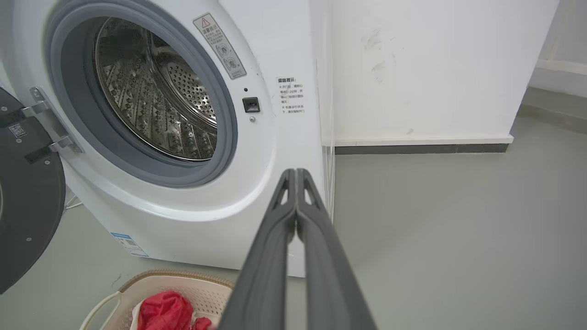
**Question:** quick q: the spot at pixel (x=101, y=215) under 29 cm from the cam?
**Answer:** no

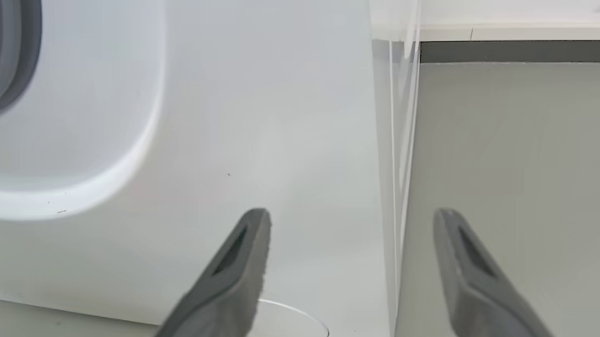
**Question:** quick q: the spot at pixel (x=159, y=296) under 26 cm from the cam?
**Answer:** no

